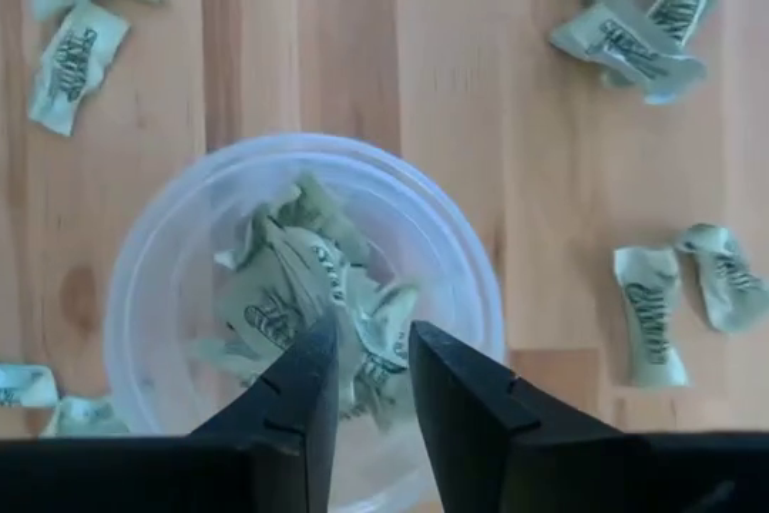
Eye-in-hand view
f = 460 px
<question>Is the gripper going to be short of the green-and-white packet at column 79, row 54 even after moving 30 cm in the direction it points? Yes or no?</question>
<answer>No</answer>
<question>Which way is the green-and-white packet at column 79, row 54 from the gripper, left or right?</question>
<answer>left</answer>
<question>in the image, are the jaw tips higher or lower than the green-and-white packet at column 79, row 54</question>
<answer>Lower</answer>
